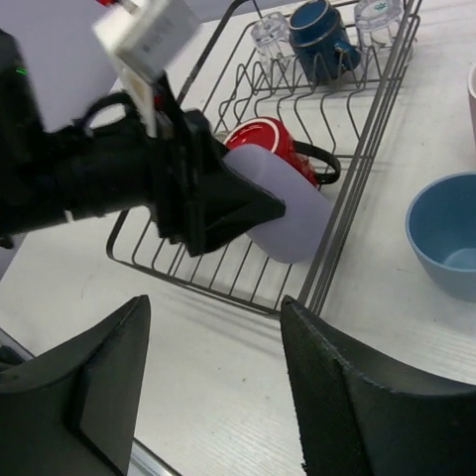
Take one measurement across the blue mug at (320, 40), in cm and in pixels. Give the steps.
True span ≈ 5.9 cm
Opposite edges: (296, 53), (344, 28)
Span in the image = √((344 - 296)² + (53 - 28)²) = 54 px
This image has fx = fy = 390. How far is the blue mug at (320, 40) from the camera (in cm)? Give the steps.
Depth = focal length × true span / span in the image = 390 × 5.9 / 54 = 42.6 cm
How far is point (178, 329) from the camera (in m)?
0.486
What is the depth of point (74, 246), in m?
0.685
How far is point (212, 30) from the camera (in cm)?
74.5
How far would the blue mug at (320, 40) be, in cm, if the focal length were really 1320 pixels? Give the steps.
Depth = focal length × true span / span in the image = 1320 × 5.9 / 54 = 144.2 cm
